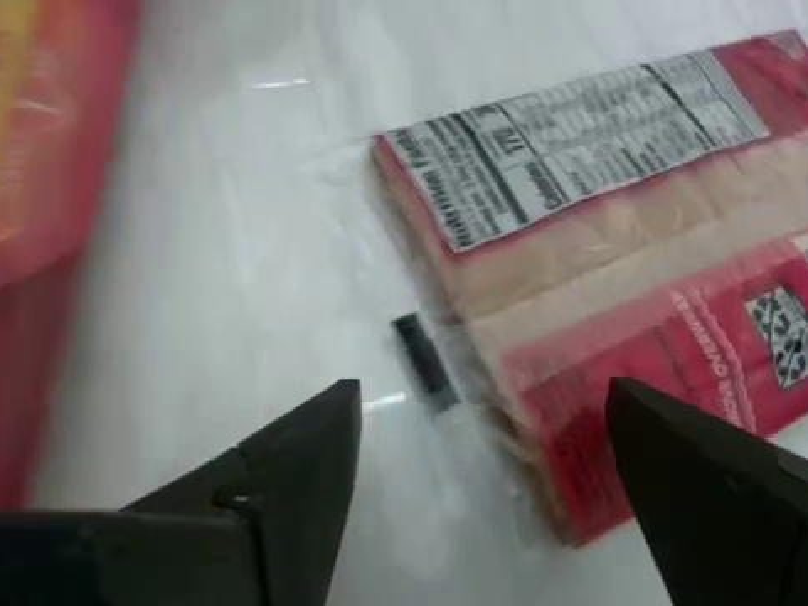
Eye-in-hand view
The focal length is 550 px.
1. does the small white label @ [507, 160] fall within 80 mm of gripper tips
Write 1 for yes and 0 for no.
1
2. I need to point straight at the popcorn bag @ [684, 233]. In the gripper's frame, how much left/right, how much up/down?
Shift 54 mm right and 25 mm up.
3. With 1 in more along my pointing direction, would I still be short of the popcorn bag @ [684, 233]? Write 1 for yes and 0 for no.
1
